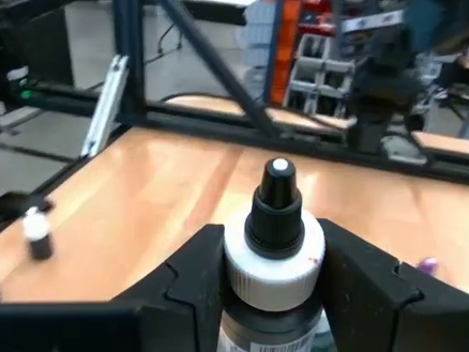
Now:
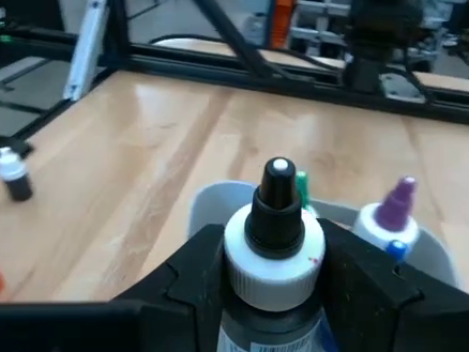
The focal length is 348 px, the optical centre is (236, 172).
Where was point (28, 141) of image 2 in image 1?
[47, 198]
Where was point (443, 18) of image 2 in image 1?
[434, 75]
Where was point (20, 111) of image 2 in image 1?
[25, 155]
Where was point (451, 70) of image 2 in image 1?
[443, 121]
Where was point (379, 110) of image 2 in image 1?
[383, 170]
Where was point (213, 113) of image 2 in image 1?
[225, 172]
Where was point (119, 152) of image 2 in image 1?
[135, 210]
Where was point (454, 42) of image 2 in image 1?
[444, 95]
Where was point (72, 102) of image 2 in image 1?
[89, 158]
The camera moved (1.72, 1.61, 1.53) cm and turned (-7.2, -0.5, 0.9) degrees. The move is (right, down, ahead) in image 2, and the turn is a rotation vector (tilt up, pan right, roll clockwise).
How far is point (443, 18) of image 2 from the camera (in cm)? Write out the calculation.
Match in image 1: (434, 75)
Lens distortion: small
Without the rotation = (434, 75) rotated by (7.2, 0.5, -0.9) degrees = (445, 22)
Shift in y = 22 - 18 = 4 px, too small to triangulate
Depth by eye ≈ 172.3 cm
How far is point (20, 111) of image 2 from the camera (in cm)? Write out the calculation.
Match in image 1: (25, 155)
Lens distortion: small
Without the rotation = (25, 155) rotated by (7.2, 0.5, -0.9) degrees = (26, 114)
Shift in x = 26 - 20 = 6 px, too small to triangulate
Depth by eye ≈ 200.7 cm
